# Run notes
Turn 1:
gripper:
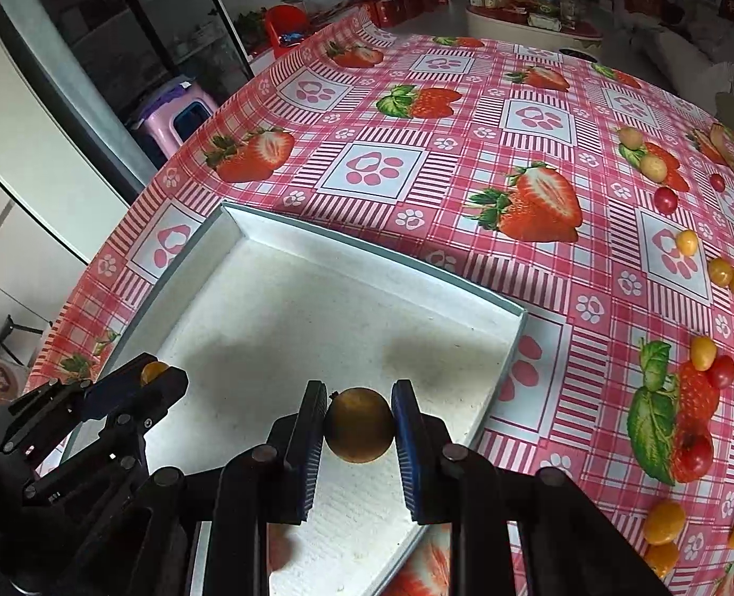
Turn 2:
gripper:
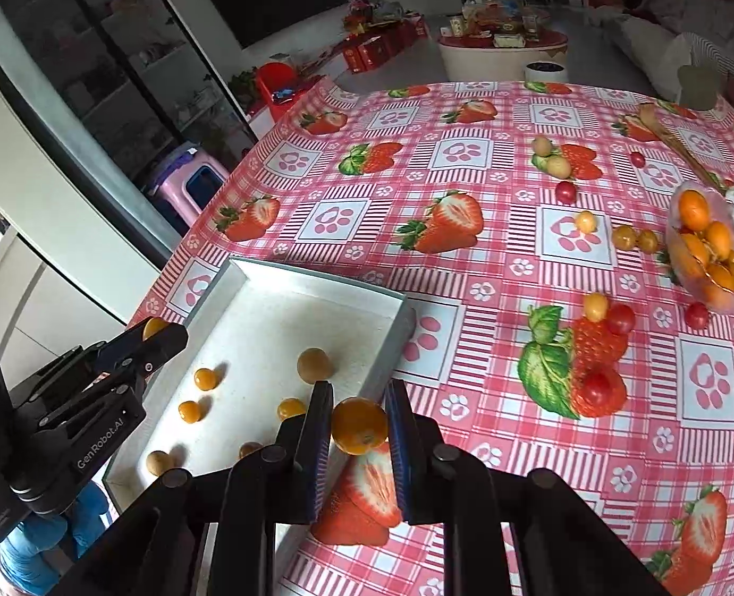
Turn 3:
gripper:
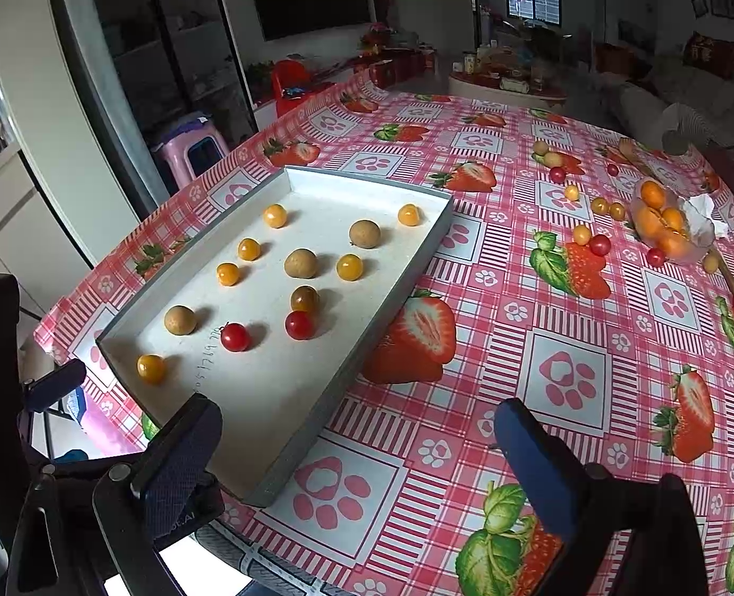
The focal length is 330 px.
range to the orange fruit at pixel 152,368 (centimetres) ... 21
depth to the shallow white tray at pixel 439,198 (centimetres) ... 29
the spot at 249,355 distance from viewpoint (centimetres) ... 23
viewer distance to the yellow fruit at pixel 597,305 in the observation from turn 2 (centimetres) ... 19
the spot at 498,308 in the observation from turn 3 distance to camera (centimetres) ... 24
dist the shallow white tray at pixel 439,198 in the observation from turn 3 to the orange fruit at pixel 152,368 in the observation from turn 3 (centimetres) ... 29
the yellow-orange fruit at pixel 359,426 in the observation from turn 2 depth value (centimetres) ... 10
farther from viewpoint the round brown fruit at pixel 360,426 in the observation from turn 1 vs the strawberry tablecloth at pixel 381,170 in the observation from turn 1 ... strawberry tablecloth
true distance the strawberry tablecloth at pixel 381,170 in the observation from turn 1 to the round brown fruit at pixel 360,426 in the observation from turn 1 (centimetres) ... 21
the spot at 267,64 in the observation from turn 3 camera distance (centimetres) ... 194
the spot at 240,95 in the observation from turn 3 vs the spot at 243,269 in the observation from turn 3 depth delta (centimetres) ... 140
